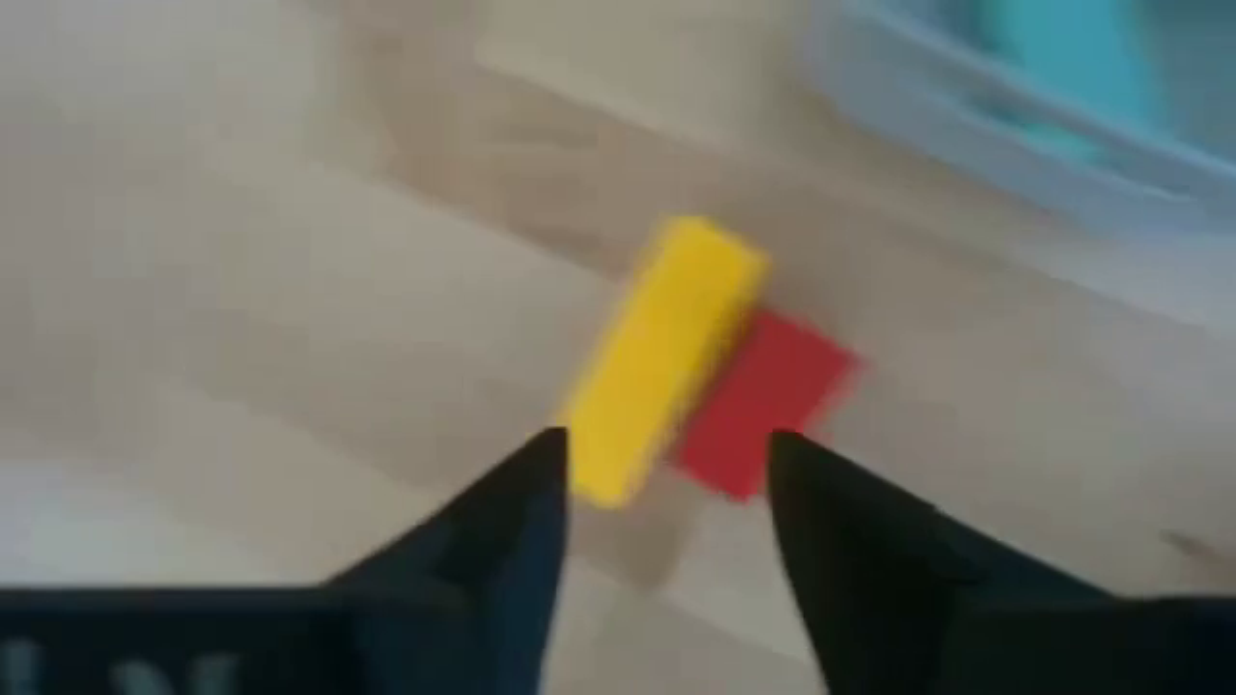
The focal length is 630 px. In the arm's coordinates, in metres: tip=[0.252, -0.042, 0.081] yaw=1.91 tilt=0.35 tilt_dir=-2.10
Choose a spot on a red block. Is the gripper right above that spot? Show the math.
Red block: pixel (767, 404)
Spot straight below the gripper: (705, 395)
Gap right in the image ~ 0.015 m
Gap up in the image ~ -0.001 m
Image right, in the arm's axes = (cos(yaw), sin(yaw)) = (cos(1.91), sin(1.91)) = (-0.333, 0.943)
Image up, in the arm's axes = (-sin(yaw), cos(yaw)) = (-0.943, -0.333)
Move = gap right * image right + gap up * image up = 0.015 * (-0.333, 0.943) + (-0.001) * (-0.943, -0.333) = (-0.004, 0.014) m
Goal = tip + move = (0.252, -0.042) + (-0.004, 0.014) = (0.248, -0.028) m
Length of the move = sqrt((-0.004)**2 + 0.014**2) = 0.015 m
Lined up (within 0.02 m)? 0.015 < 0.02, so yes
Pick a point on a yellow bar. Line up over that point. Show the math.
Yellow bar: pixel (661, 361)
Spot straight below the gripper: (705, 395)
Gap right in the image ~ -0.009 m
Gap up in the image ~ 0.011 m
Image right, in the arm's axes = (cos(yaw), sin(yaw)) = (cos(1.91), sin(1.91)) = (-0.333, 0.943)
Image up, in the arm's axes = (-sin(yaw), cos(yaw)) = (-0.943, -0.333)
Move = gap right * image right + gap up * image up = -0.009 * (-0.333, 0.943) + 0.011 * (-0.943, -0.333) = (-0.007, -0.012) m
Goal = tip + move = (0.252, -0.042) + (-0.007, -0.012) = (0.245, -0.054) m
Length of the move = sqrt((-0.007)**2 + (-0.012)**2) = 0.014 m
Lined up before moving (within 0.02 m)? 0.014 < 0.02, so yes
